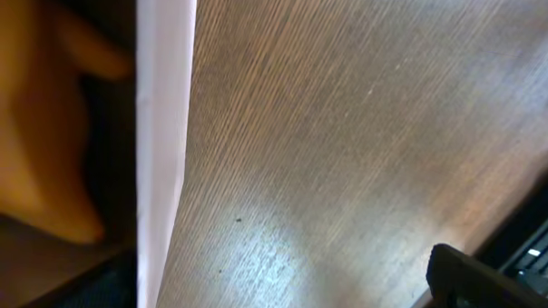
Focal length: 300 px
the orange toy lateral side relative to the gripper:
Left
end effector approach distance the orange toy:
4.3 centimetres
